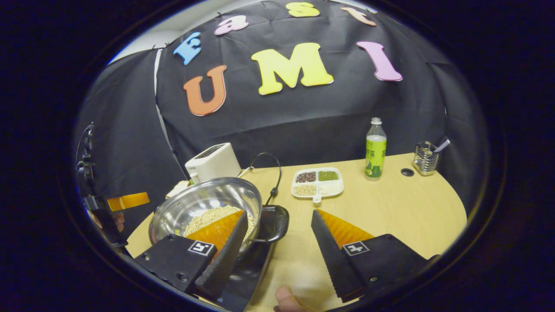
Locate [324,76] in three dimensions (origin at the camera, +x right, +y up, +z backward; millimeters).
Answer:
(211, 432, -514)

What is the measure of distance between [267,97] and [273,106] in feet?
0.201

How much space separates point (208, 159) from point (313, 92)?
0.537 m

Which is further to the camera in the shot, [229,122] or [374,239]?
[229,122]

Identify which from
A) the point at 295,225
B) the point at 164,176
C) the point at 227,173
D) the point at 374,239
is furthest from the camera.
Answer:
the point at 164,176

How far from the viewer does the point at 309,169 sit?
511 mm

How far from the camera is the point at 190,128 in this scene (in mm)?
691

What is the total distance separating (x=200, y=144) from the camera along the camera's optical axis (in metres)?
0.734

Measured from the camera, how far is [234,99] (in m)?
0.636

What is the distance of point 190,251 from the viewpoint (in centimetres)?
5.5

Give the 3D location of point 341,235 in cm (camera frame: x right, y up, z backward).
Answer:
(5.0, -6.8, -8.7)

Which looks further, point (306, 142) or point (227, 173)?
point (306, 142)

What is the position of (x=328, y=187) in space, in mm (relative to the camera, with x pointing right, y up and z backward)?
(145, -95, -384)

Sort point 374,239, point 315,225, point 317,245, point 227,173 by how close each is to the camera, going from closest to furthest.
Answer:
point 374,239 → point 315,225 → point 317,245 → point 227,173

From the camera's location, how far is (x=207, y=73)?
0.552m

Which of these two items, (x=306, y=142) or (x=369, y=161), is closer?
(x=369, y=161)

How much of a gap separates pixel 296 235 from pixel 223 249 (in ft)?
0.784

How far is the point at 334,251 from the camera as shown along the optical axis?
70 millimetres

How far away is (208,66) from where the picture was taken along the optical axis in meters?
0.535

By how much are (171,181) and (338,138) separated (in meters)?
1.044

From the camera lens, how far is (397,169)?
1.213 feet

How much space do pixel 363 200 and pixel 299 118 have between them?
0.472 m

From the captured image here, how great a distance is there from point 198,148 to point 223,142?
0.581 feet
